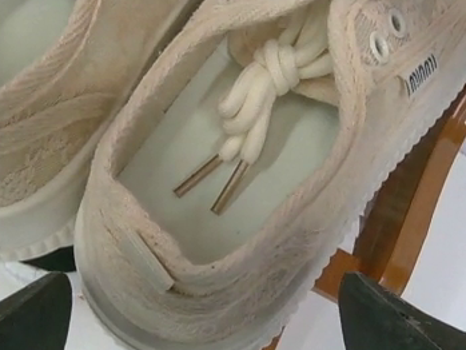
What's the sideways correction so the jaws line up with the shoe near (6, 36) in centimetres? Answer: left: 5.7
11 centimetres forward along the gripper axis — would that still leave it short of the shoe near (6, 36)? Write 1 for yes and 0 for no. Answer: 0
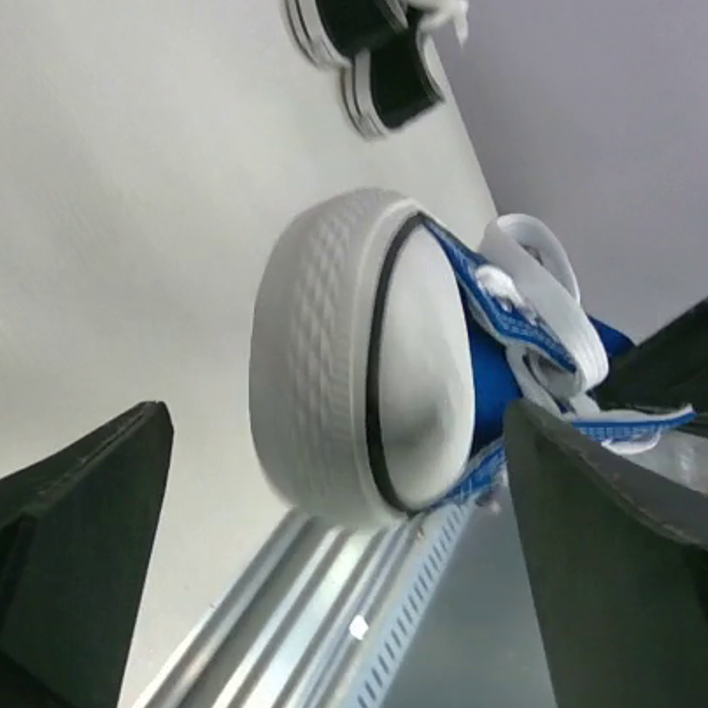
What's the sideways correction so the jaws line up with the black canvas shoe near (393, 83) in centimetres? Answer: right: 4.5
2.7 centimetres forward along the gripper axis — would that still leave it short of the blue shoe near (396, 339)? Write 1 for yes and 0 for no. Answer: 0
